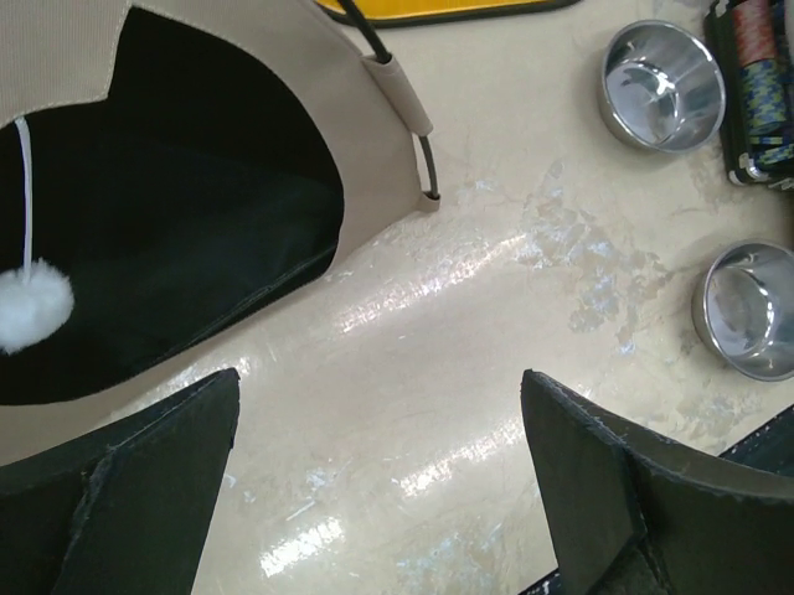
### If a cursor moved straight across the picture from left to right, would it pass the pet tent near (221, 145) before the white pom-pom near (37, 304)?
No

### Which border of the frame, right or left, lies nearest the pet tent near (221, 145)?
Left

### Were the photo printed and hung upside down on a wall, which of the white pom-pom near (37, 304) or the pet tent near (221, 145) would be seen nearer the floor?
The pet tent

